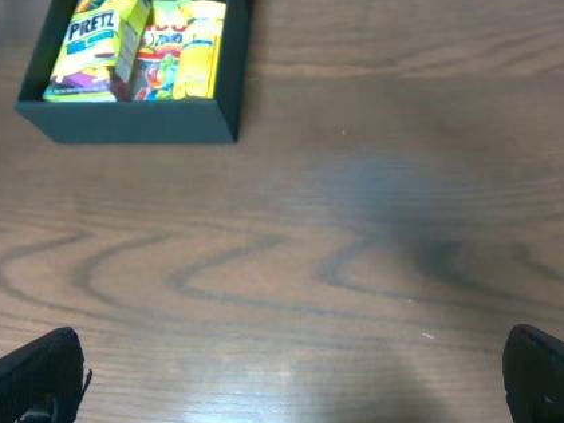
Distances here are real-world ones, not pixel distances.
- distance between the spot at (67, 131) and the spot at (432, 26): 40.9 cm
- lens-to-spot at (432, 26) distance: 47.5 cm
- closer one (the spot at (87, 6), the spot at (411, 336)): the spot at (411, 336)
